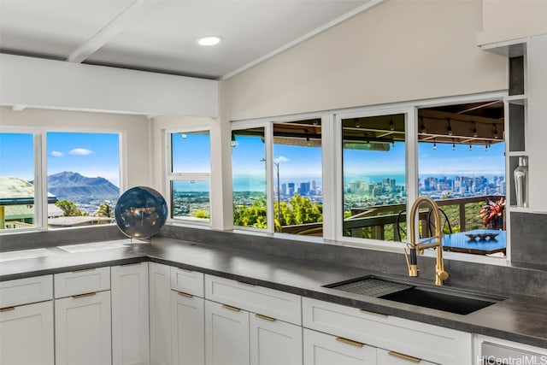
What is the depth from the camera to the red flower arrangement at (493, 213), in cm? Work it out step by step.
Edges: (492, 198), (492, 229)
Actual size parallel to the image plane ~ 17.5 cm
Apparent size = 229 - 198 = 31 px
Focal length ~ 500 px
Depth = focal length * actual size / apparent size = 500 * 17.5 / 31 = 282.3 cm
